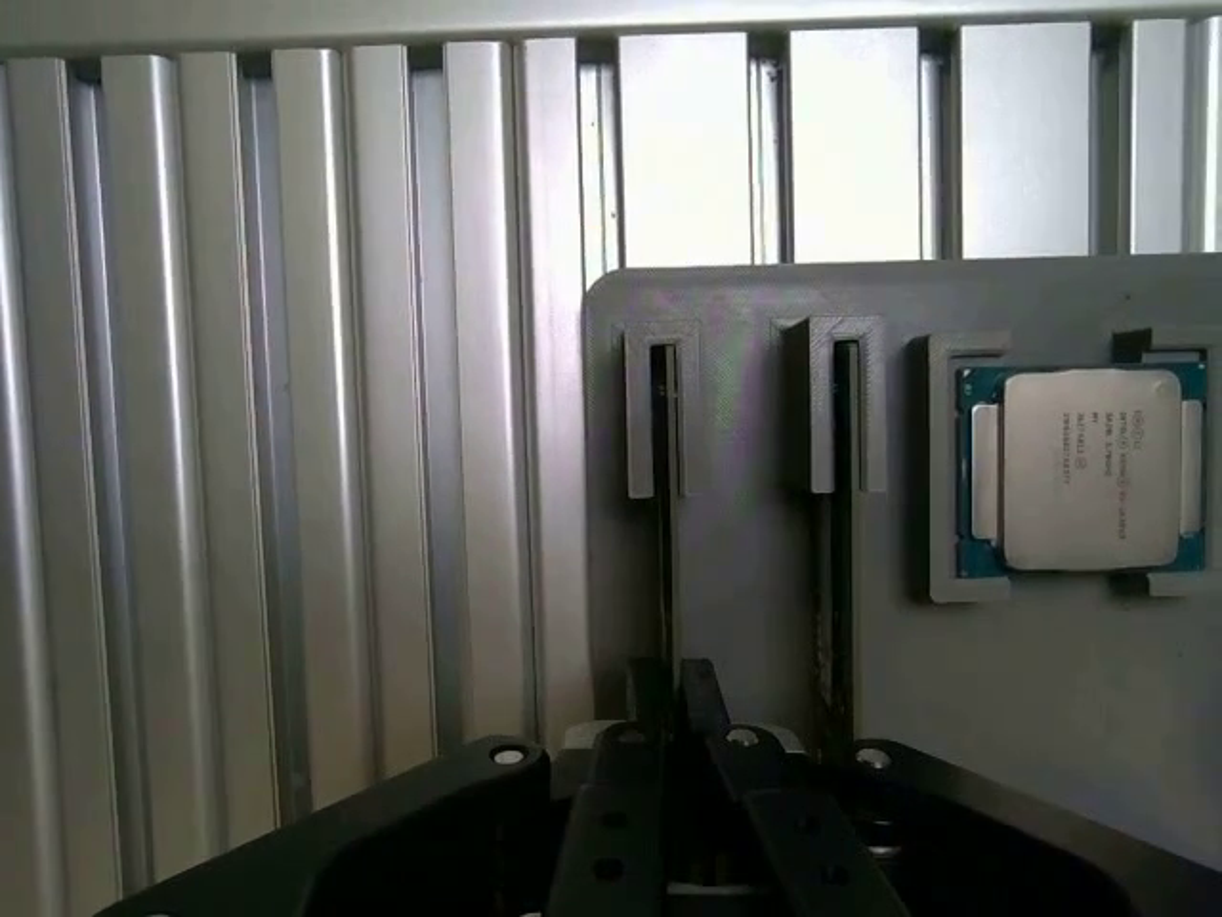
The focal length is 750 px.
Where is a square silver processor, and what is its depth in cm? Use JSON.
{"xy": [1093, 438], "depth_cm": 15.5}
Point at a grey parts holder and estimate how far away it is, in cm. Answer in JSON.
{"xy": [783, 549], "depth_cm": 17.2}
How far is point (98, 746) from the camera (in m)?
0.182
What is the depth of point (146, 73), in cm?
17.4
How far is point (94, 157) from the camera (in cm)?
17.8
